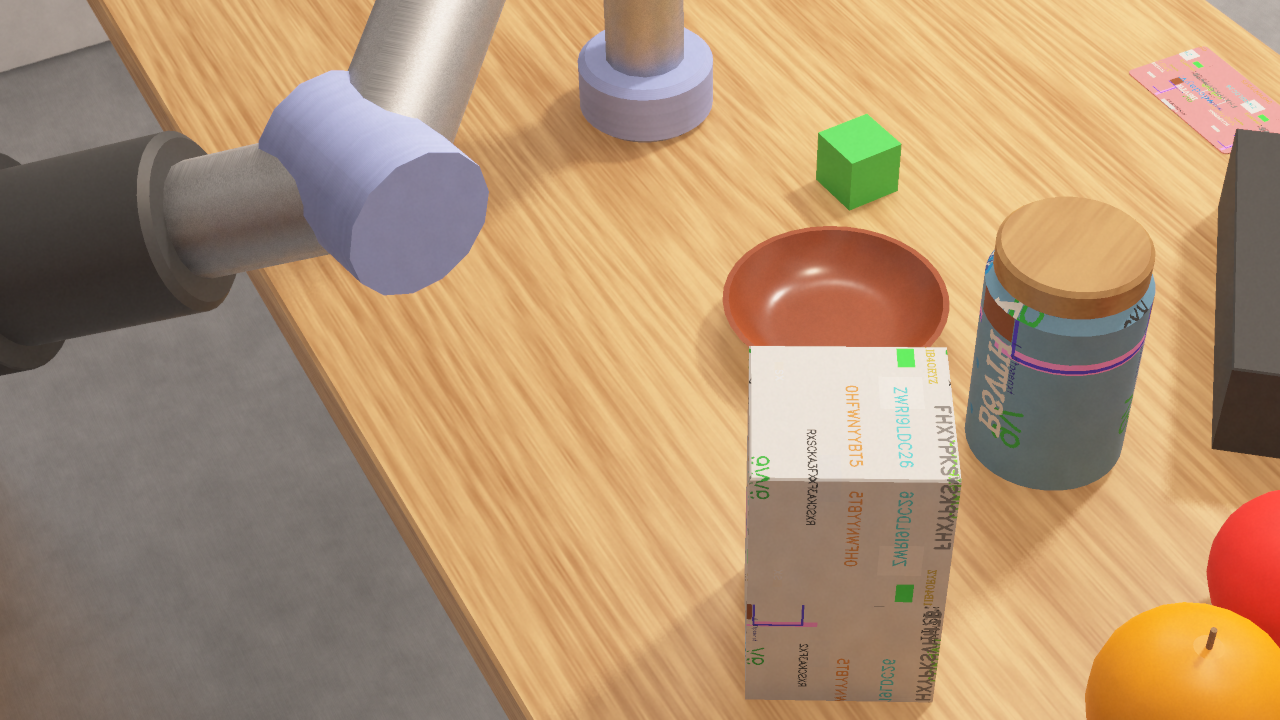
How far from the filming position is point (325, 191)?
64.6 centimetres

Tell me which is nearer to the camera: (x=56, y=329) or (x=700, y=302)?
(x=56, y=329)

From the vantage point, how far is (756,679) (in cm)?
77.4

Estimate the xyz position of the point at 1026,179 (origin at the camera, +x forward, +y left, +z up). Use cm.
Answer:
(102.2, -20.4, 9.5)

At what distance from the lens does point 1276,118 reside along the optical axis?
1053mm

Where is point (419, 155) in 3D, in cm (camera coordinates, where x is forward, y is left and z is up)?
(63.8, 7.3, 6.7)

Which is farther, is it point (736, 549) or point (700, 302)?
point (700, 302)

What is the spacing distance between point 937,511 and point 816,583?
0.059m

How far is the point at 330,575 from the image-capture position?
206.9 cm

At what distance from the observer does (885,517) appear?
70.5 cm

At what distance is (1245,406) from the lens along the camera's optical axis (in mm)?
855

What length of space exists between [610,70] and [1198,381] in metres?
0.350

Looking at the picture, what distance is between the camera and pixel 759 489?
2.286ft

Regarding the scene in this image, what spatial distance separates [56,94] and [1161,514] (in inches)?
85.92

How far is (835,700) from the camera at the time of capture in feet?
2.566

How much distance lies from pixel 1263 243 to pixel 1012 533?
0.191 m

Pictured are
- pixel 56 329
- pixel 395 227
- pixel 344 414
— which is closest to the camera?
pixel 395 227
